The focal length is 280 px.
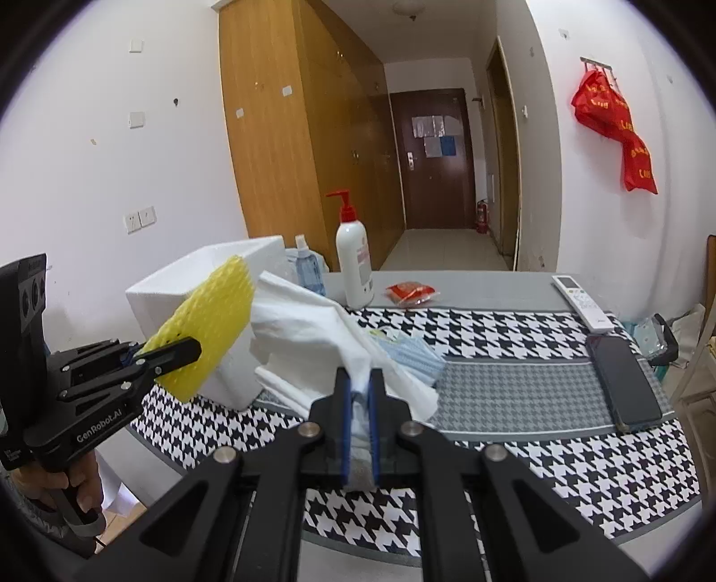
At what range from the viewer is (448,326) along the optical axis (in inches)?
15.06

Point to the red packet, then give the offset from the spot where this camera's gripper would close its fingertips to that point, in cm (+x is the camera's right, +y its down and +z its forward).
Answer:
(412, 293), offset (8.6, -5.4, 30.8)

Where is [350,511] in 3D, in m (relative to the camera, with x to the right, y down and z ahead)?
(-0.007, 0.166, 0.174)

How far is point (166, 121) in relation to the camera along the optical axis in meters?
0.922

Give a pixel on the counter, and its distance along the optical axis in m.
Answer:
(514, 384), 0.261 m

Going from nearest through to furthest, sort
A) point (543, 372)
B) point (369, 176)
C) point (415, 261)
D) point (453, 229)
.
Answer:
point (543, 372) → point (369, 176) → point (415, 261) → point (453, 229)

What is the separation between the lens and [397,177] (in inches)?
133.16

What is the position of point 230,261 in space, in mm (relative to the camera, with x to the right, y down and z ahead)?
(-94, -32, 185)

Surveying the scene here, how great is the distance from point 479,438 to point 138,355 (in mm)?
285

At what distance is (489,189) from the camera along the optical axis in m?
2.948

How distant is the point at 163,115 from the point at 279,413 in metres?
1.563

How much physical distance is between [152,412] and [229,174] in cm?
160.4

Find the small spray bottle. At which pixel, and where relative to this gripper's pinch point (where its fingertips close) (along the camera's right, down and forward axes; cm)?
(309, 268), offset (-9.1, -10.3, 36.8)

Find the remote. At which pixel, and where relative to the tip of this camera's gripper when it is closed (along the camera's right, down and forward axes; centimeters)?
(581,302), offset (36.2, -4.0, 20.8)

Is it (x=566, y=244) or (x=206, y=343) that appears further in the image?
(x=566, y=244)

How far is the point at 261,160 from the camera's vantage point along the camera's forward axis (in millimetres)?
1405

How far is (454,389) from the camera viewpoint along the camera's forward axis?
0.909 ft

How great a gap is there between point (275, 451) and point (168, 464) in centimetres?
27.7

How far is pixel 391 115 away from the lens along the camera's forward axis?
306.4 cm

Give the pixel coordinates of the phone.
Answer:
(622, 381)

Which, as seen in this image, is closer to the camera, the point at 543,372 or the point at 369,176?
the point at 543,372

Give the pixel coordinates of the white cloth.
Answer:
(313, 323)

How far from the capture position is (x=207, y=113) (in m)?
1.160
